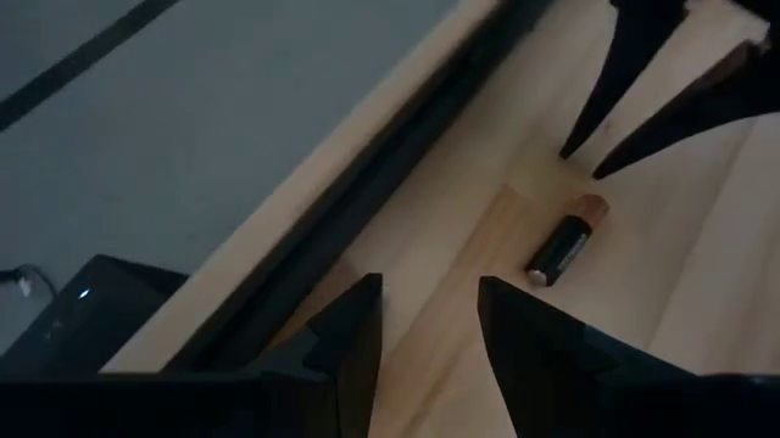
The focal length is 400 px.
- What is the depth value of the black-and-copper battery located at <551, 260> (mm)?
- Around 167 mm.
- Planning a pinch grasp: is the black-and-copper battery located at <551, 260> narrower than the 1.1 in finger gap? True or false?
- True
